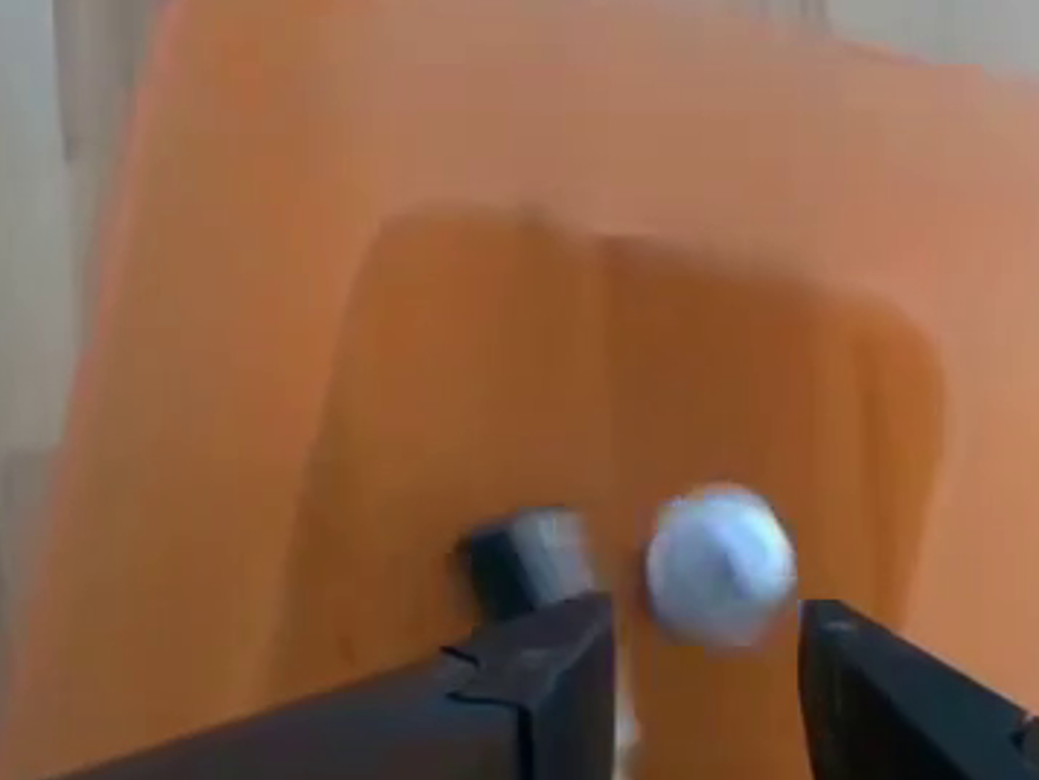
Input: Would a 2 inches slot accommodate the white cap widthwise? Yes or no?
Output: Yes.
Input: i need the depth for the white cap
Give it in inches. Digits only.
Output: 6.2
